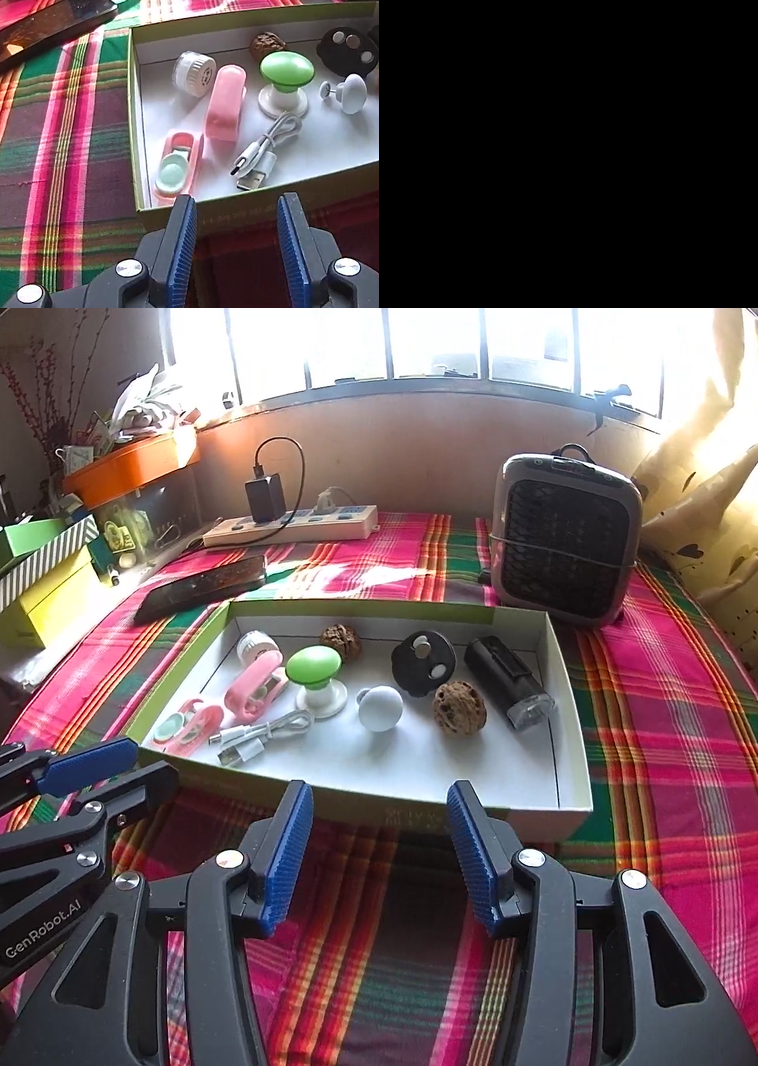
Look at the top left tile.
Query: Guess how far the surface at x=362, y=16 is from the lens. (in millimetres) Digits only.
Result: 235
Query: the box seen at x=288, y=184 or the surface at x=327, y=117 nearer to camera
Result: box seen at x=288, y=184
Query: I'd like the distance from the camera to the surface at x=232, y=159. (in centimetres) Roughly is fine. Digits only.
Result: 19
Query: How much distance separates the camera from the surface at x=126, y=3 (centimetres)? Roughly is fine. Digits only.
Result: 32
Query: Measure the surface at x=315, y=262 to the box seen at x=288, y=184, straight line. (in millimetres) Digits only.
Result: 59
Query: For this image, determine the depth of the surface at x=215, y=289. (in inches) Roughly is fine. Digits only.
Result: 6
